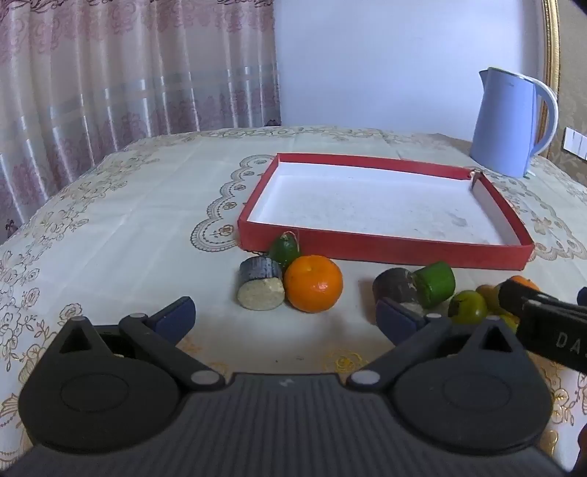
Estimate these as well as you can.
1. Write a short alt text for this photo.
A black gripper reaches over a patterned tablecloth toward small fruit-like items, a red-rimmed tray and a blue pitcher.
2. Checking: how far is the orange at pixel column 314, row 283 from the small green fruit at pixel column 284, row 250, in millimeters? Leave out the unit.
41
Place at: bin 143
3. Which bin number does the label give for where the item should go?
Bin 143
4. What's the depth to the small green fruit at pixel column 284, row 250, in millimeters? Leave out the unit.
219
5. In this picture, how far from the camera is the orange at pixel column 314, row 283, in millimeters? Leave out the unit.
191
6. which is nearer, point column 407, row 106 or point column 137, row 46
point column 137, row 46
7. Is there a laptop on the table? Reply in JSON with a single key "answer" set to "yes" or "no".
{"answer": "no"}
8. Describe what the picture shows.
A table with a patterned cloth holds a red tray with a white inside, a blue pitcher and several small round items in orange, green and grey, with black gripper parts in the foreground and a curtain behind.
